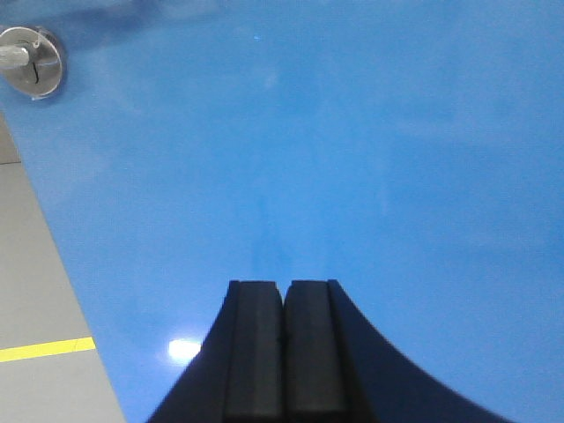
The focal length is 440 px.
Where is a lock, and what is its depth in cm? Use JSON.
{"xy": [34, 64], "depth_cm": 34.1}
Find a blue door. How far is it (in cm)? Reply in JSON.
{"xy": [335, 150], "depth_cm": 38.9}
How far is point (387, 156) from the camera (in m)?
0.392
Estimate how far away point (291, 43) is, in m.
0.344
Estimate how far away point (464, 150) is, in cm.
39.0
